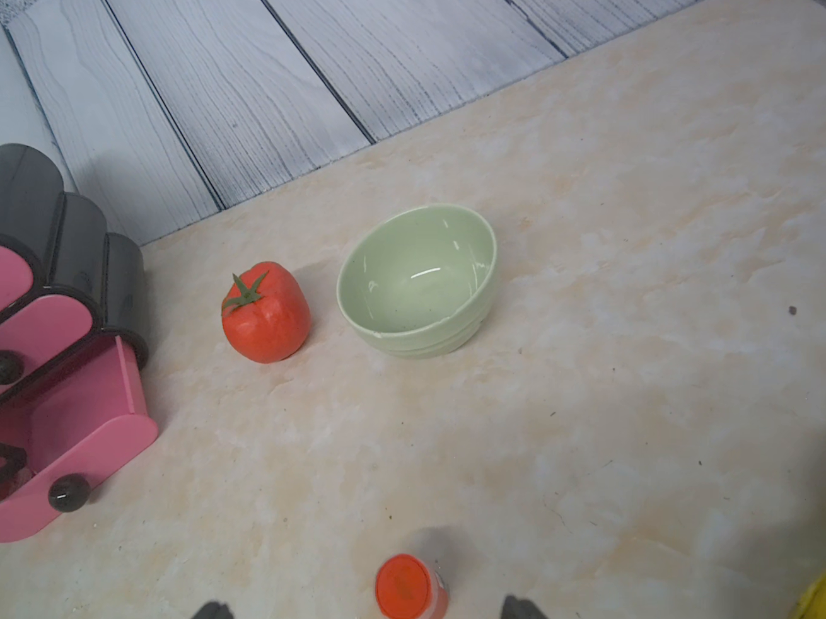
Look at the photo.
Robot, how far forward along the gripper's pointing direction is the pale green bowl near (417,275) from your fingertips? [cm] A rough figure will do. -> Approximately 27 cm.
Estimate how far from the lens the orange can is. [cm] A rough figure will do. -> Approximately 21 cm.
Would the gripper have to move left or right to meet the pale green bowl? -> Right.
Sideways move to line up with the orange can, please. [cm] A rough figure will do. -> 2 cm to the right.
